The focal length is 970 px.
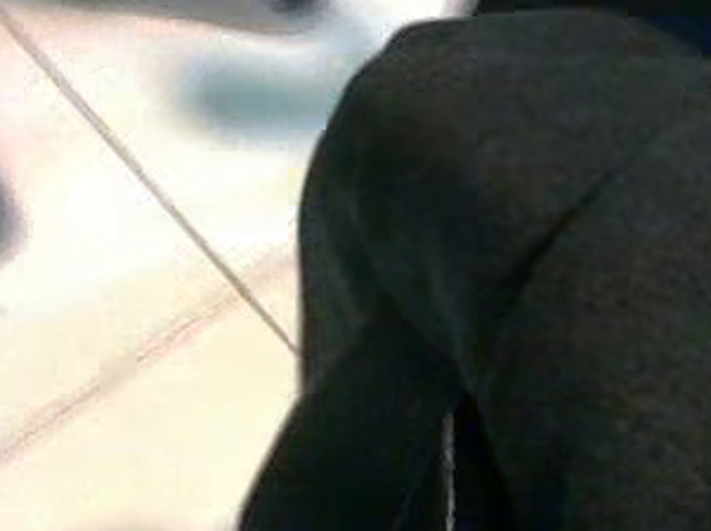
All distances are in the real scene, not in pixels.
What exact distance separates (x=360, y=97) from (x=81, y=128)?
2.441 ft

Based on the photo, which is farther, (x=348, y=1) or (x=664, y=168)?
(x=348, y=1)

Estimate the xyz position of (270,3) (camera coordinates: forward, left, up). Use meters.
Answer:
(0.910, 0.076, 0.242)

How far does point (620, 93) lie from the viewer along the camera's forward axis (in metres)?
0.092

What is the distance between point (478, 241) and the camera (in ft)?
0.282

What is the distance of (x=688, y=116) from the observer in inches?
3.29

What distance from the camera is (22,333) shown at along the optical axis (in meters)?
0.734

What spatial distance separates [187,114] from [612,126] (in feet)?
2.589

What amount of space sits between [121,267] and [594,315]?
730 mm

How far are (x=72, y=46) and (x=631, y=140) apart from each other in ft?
2.763

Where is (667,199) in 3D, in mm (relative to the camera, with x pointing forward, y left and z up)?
(75, -25, 5)

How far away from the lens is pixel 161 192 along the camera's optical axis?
81.1 cm

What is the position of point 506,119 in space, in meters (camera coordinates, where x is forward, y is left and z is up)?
(0.095, -0.015, 0.015)

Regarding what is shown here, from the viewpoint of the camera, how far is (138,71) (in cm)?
86.2

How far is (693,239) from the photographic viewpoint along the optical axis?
0.072 metres

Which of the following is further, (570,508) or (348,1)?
(348,1)

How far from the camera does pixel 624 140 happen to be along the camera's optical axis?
0.085 m

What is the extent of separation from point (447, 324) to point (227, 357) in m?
0.671

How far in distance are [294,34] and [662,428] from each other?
88.0cm

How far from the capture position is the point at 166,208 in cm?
80.4
